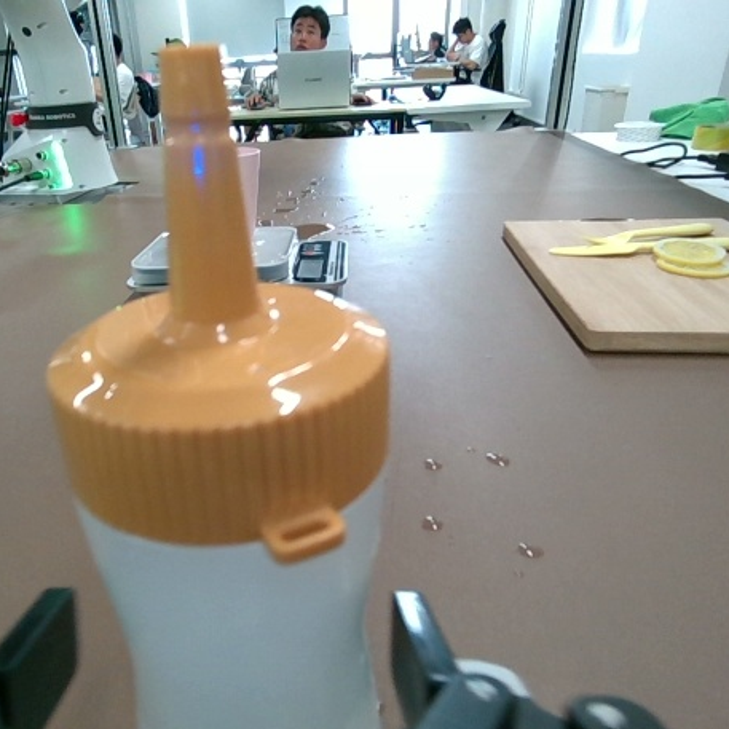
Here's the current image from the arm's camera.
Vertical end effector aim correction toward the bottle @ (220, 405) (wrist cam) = Up
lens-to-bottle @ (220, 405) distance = 72 millimetres
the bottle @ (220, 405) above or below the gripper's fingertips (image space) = Above
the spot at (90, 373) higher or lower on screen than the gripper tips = Higher
